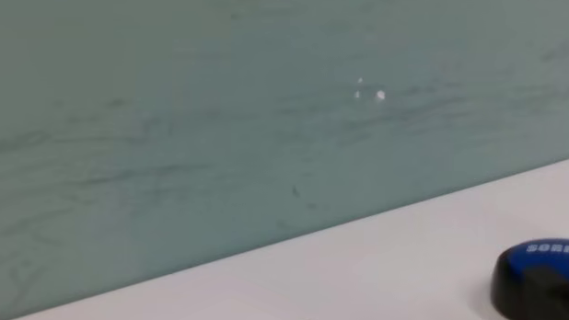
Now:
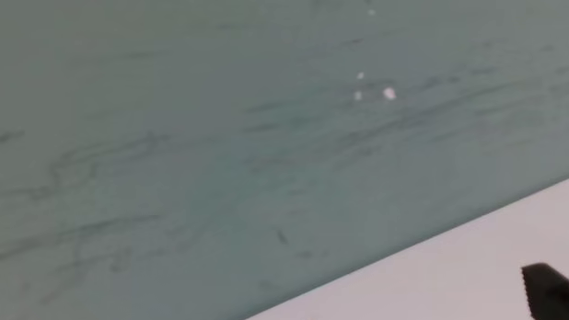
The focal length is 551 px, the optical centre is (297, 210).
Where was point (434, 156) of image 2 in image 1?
[412, 145]
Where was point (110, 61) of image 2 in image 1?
[189, 57]
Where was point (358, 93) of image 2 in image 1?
[357, 93]
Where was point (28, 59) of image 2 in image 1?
[138, 52]
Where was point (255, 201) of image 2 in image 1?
[277, 163]
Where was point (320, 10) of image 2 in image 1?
[335, 32]
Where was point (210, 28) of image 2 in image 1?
[257, 40]
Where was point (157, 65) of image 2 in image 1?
[220, 63]
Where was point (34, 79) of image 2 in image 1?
[141, 66]
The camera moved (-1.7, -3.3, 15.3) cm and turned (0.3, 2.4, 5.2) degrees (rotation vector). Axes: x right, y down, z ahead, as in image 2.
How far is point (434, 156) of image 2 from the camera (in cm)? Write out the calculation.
Match in image 1: (412, 145)
Lens distortion: small
Corrected for the turn = (412, 145) rotated by (-0.3, -2.4, -5.2) degrees = (382, 139)
Shift in x = 382 - 434 = -52 px
Pixels from centre = 382 - 297 = 85 px
Depth = (focal length * move right - pixels from centre * move ahead) / shift = (551 * (-1.7) - 85 * 15.3) / (-52) = (-936.7 - 1300.5) / (-52) = -2237.2 / (-52) = 43.0 cm
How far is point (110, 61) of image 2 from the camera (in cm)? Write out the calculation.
Match in image 1: (189, 57)
Lens distortion: small
Corrected for the turn = (189, 57) rotated by (-0.3, -2.4, -5.2) degrees = (152, 70)
Shift in x = 152 - 110 = 42 px
Pixels from centre = 152 - 297 = -145 px
Depth = (focal length * move right - pixels from centre * move ahead) / shift = (551 * (-1.7) - (-145) * 15.3) / 42 = (-936.7 - (-2218.5)) / 42 = 1281.8 / 42 = 30.5 cm
